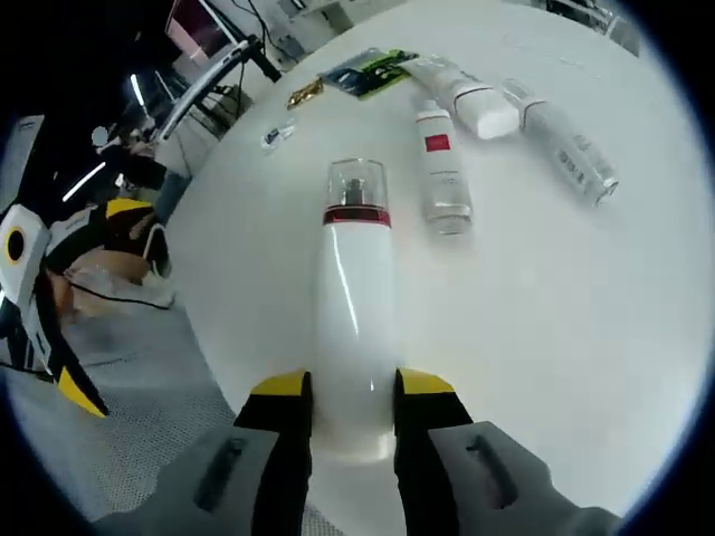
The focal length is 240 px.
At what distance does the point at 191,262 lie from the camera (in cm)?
26.7

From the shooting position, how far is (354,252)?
0.11 metres

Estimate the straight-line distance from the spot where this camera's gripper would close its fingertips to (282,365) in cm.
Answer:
7.2

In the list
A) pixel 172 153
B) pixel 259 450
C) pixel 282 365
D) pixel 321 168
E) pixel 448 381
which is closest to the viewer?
pixel 259 450

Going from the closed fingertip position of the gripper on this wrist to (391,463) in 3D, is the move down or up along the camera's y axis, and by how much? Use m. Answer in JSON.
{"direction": "down", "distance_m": 0.060}

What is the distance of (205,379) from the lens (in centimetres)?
18.9

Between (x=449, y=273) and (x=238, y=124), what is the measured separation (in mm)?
480

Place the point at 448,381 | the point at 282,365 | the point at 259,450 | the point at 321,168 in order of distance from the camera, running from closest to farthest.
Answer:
the point at 259,450, the point at 448,381, the point at 282,365, the point at 321,168

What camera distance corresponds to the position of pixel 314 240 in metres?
0.18

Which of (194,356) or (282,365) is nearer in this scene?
(282,365)

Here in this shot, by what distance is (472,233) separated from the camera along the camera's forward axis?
0.425 ft

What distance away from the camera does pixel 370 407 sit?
0.09 meters

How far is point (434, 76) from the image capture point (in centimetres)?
15.8

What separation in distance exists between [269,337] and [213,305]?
9.4 cm

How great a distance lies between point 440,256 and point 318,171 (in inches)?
5.38

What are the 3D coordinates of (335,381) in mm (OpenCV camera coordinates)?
(-8, 47, 92)

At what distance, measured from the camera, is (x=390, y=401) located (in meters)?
0.09

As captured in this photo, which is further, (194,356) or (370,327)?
(194,356)

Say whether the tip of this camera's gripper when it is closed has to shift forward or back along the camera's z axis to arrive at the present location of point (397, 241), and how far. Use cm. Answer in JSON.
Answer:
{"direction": "forward", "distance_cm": 2.1}

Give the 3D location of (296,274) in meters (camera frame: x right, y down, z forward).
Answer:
(-0.043, 0.004, 0.176)

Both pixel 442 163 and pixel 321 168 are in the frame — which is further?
pixel 321 168

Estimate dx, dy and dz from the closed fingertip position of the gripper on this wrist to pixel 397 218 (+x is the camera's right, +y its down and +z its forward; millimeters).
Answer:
(17, -89, 27)

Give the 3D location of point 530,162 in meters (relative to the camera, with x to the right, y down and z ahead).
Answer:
(0.126, -0.076, 0.122)

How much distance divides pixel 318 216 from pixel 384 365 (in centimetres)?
13.0

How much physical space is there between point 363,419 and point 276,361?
0.10 m

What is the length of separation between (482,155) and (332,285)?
141 millimetres

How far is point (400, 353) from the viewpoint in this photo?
12.7 cm
